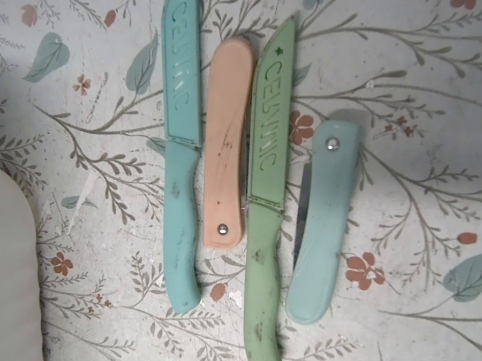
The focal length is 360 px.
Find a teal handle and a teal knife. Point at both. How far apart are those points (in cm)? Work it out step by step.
Teal handle: at (180, 155), depth: about 19.4 cm
Teal knife: at (180, 21), depth: about 18.7 cm
Difference across the image: about 6.4 cm
Depth difference = 19.4 - 18.7 = 0.7 cm
Total distance = sqrt(difference across the image^2 + depth difference^2) = sqrt(6.4^2 + 0.7^2) = 6.4 cm
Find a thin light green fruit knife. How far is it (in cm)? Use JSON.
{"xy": [273, 82], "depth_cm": 18.2}
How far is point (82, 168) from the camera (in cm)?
21.4
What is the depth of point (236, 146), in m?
0.185
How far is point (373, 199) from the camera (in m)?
0.181
